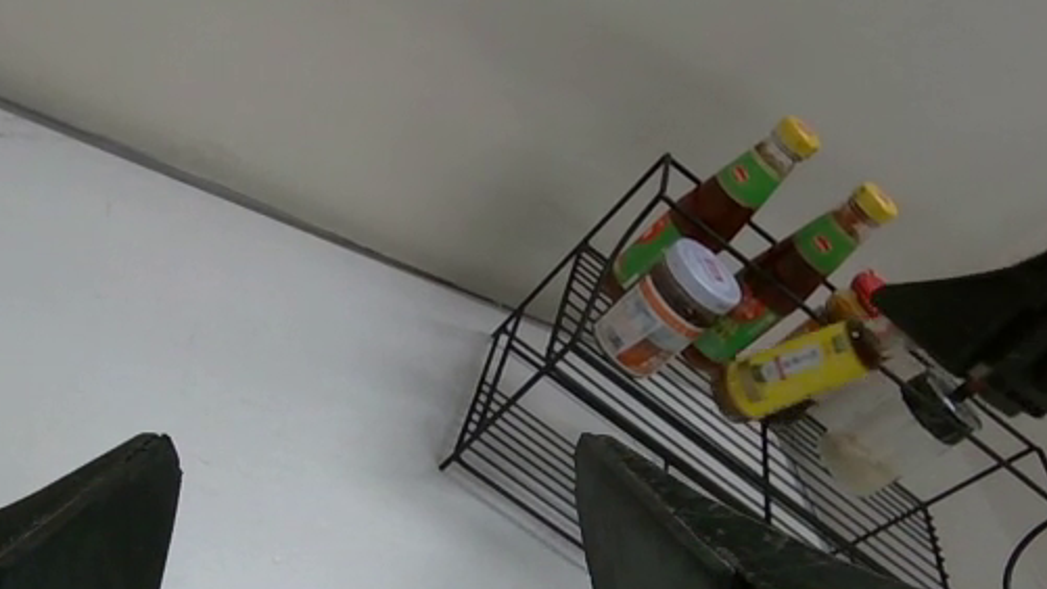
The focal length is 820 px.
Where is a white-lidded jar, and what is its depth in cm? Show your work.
Location: (686, 291)
Endpoints: (616, 363), (719, 260)
Span in the image = √((719 − 616)² + (363 − 260)²) = 146 px
Physical span ≈ 10.4 cm
Distance = focal length × physical span / span in the image = 820 × 10.4 / 146 = 58.4 cm
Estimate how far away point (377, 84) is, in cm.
68.0
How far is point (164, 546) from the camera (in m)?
0.137
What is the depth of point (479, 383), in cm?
73.6
